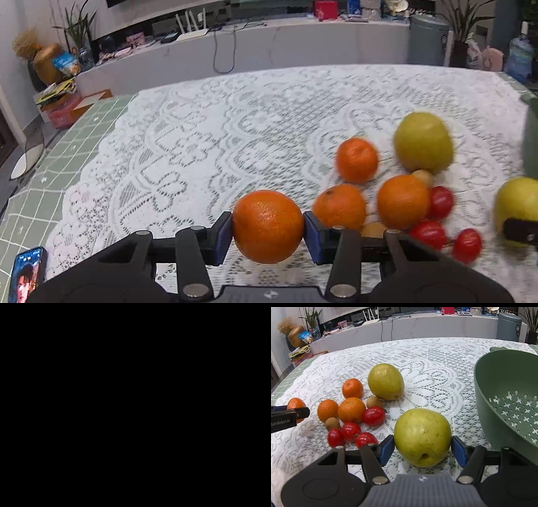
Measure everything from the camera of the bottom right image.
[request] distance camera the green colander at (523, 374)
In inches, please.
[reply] That's 8.2in.
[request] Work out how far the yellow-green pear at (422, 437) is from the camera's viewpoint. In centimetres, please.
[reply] The depth is 12.2cm.
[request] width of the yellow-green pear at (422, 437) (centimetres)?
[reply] 5.4cm wide.
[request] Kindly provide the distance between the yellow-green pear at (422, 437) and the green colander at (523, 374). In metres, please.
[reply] My estimate is 0.210m.
